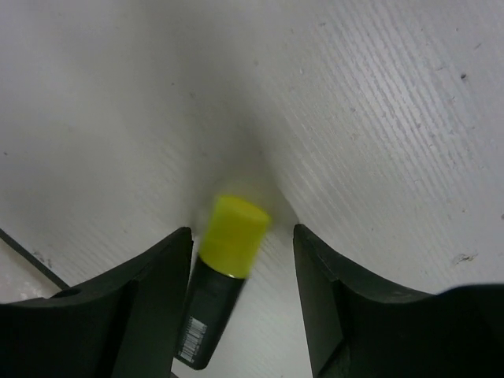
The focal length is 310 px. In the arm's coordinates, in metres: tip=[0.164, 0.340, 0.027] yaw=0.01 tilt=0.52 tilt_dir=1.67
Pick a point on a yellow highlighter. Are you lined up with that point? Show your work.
Yellow highlighter: pixel (239, 224)
Where the gripper would land: (242, 231)
Offset right in the picture ≈ -0.001 m
Offset up in the picture ≈ 0.007 m
Picture right, in the arm's axes = (cos(yaw), sin(yaw)) = (cos(0.01), sin(0.01)) = (1.000, 0.010)
Picture up, in the arm's axes = (-sin(yaw), cos(yaw)) = (-0.010, 1.000)
Move = offset right · picture right + offset up · picture up = -0.001 · (1.000, 0.010) + 0.007 · (-0.010, 1.000) = (-0.001, 0.007) m
Target = tip + move = (0.164, 0.340) + (-0.001, 0.007) = (0.163, 0.347) m
Length of the move = √((-0.001)² + 0.007²) = 0.007 m
Lined up (within 0.02 m)? 0.007 < 0.02, so yes
